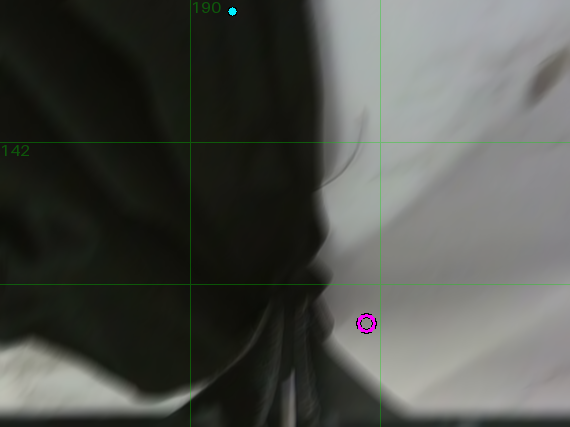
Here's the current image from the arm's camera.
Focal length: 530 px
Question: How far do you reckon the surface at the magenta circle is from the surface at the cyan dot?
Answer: 3.8 inches

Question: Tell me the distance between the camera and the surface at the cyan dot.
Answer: 4.5 inches

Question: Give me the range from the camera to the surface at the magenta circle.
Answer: 6.4 inches

